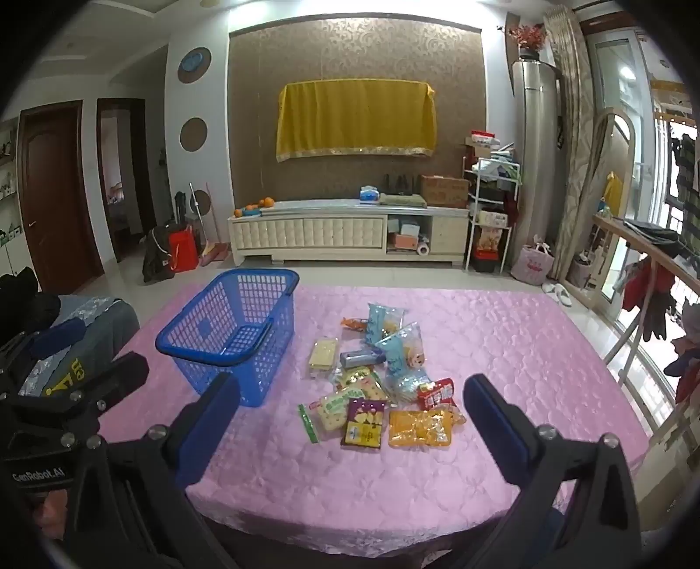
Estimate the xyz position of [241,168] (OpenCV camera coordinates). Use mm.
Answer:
(-855, -1001, 1784)

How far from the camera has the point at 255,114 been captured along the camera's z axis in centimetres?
155.7

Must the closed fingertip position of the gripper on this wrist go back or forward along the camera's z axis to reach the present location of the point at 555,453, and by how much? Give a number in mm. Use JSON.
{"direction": "back", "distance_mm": 78}

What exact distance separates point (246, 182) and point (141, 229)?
221.6 centimetres

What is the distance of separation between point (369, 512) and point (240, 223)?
1.783 meters

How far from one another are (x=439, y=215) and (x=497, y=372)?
1.385 m

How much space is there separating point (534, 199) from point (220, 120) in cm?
233.8

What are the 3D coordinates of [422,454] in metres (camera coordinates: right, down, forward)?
(0.092, 0.203, 0.294)

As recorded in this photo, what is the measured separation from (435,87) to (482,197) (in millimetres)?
889

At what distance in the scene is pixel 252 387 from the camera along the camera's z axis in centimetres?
33.3

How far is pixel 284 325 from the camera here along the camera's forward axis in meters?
0.429

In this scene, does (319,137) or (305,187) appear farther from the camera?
(305,187)

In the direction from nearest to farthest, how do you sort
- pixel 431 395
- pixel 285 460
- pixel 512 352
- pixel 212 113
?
pixel 285 460
pixel 431 395
pixel 512 352
pixel 212 113

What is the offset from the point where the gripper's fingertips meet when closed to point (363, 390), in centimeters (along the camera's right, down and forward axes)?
(1.7, 9.5, 23.6)

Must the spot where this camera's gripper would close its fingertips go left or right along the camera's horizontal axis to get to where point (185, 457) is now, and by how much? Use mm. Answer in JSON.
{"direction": "left", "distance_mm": 52}

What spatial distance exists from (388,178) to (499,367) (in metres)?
1.652

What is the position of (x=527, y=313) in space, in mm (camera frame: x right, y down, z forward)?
(437, 40, 558)

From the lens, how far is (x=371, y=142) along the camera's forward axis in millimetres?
1603

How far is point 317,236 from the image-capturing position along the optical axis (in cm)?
169.9

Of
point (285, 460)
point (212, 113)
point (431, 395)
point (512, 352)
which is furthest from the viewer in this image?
point (212, 113)

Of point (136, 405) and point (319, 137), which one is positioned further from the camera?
point (319, 137)

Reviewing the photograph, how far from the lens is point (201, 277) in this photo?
66.77 inches

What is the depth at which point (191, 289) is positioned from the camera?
2.218 ft

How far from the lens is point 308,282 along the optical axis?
1.581 meters

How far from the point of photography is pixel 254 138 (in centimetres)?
165.6

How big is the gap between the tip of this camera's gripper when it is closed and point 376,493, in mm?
232

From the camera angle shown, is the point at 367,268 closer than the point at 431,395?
No
